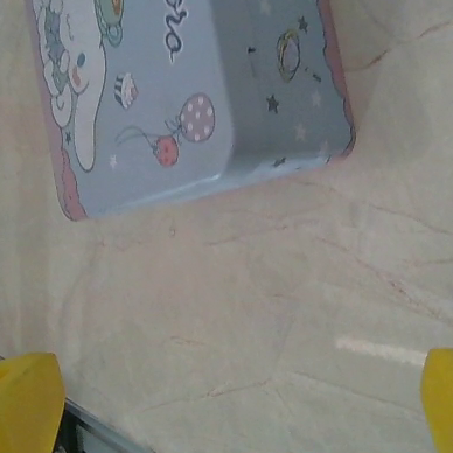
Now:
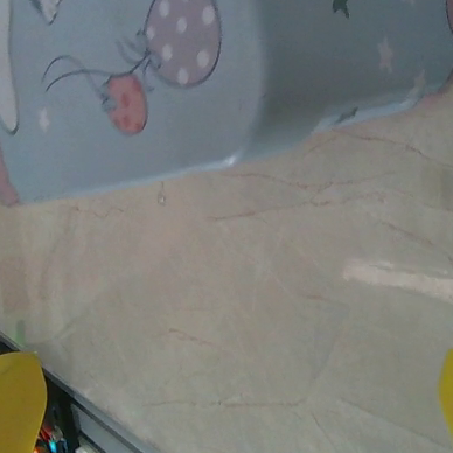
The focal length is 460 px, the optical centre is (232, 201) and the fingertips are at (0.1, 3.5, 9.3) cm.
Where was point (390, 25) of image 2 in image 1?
[304, 117]
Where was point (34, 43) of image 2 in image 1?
[113, 119]
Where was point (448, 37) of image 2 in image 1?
[345, 124]
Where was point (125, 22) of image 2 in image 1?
[170, 111]
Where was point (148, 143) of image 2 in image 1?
[177, 170]
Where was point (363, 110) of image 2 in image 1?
[290, 159]
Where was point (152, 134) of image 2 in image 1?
[179, 165]
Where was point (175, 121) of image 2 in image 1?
[191, 158]
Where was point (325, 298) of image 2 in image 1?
[283, 295]
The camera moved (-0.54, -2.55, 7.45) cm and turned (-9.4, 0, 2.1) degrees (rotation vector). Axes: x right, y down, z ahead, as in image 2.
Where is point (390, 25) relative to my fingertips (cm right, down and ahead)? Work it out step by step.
Same point in image 1: (304, 117)
Lens distortion: small
With the camera's turn undone = (304, 117) rotated by (9.4, 0, -2.1) degrees = (303, 33)
Disparity in x = 303 - 390 = -87 px
Pixels from centre = 303 - 232 = 71 px
Depth = (focal length * move right - pixels from centre * move ahead) / disparity = (460 * (-0.54) - 71 * 7.45) / (-87) = (-248.4 - 528.95) / (-87) = -777.35 / (-87) = 8.9 cm
Right of the camera = (x - centre x) * depth / focal length = (390 - 232) * 8.9 / 460 = 3.1 cm
Down from the camera = (y - centre y) * depth / focal length = (25 - 201) * 8.9 / 460 = -3.4 cm
Offset = (right, down, depth) - fingertips = (3.1, -3.4, 8.9) - (0.1, 3.5, 9.3) = (3.0, -6.9, -0.4) cm
Between the fingers? no
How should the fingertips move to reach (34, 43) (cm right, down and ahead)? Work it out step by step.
Same point in image 1: (113, 119)
Lens distortion: small
With the camera's turn undone = (113, 119) rotated by (9.4, 0, -2.1) degrees = (103, 43)
Disparity in x = 103 - 34 = 69 px
Pixels from centre = 103 - 232 = -129 px
Depth = (focal length * move right - pixels from centre * move ahead) / disparity = (460 * (-0.54) - (-129) * 7.45) / 69 = (-248.4 - (-961.05)) / 69 = 712.65 / 69 = 10.3 cm
Right of the camera = (x - centre x) * depth / focal length = (34 - 232) * 10.3 / 460 = -4.4 cm
Down from the camera = (y - centre y) * depth / focal length = (43 - 201) * 10.3 / 460 = -3.5 cm
Offset = (right, down, depth) - fingertips = (-4.4, -3.5, 10.3) - (0.1, 3.5, 9.3) = (-4.5, -7.0, 1.0) cm
Between the fingers? no
